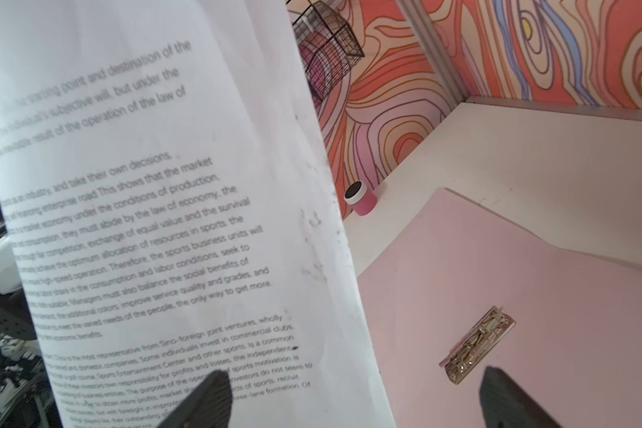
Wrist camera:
the move, not forward, that aims the claw at the hanging sheet at column 166, row 221? Report lengths in centimeters. Leave out the unit. Use signs: + is right and down.

(-7.3, -2.7)

Tell the distance of the fingers tips to the pale-pink folder at column 596, row 341. Report lengths in centimeters. Leave out the unit.

32.8

How far from the camera would you say the hanging sheet at column 166, row 221 is? Report lengths in centimeters. Leave out the unit.

12.6

